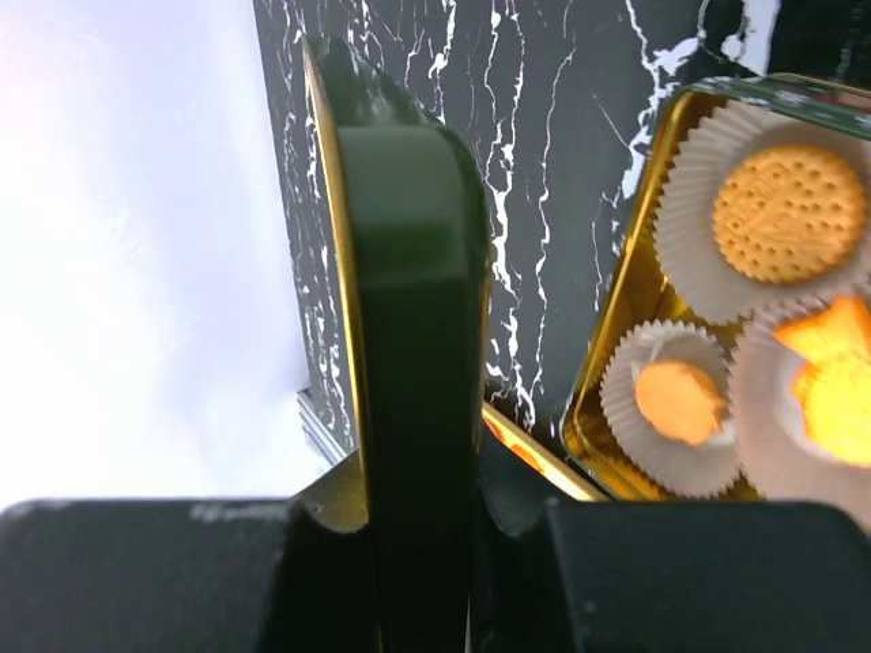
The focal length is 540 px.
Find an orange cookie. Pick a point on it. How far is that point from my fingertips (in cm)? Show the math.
Where the fingertips would meet: at (434, 401), depth ~ 14.9 cm
Orange cookie: at (791, 210), depth ~ 17.8 cm
Ahead = object depth - fingertip depth = 17.8 - 14.9 = 2.9 cm
Right of the fingertips ~ 12.0 cm
Down from the fingertips ~ -6.1 cm
Total distance = sqrt(ahead**2 + right**2 + down**2) = sqrt(2.9**2 + 12.0**2 + (-6.1)**2) = 13.8 cm
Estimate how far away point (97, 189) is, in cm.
58.6
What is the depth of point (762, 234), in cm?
18.8
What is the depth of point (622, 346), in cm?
24.1
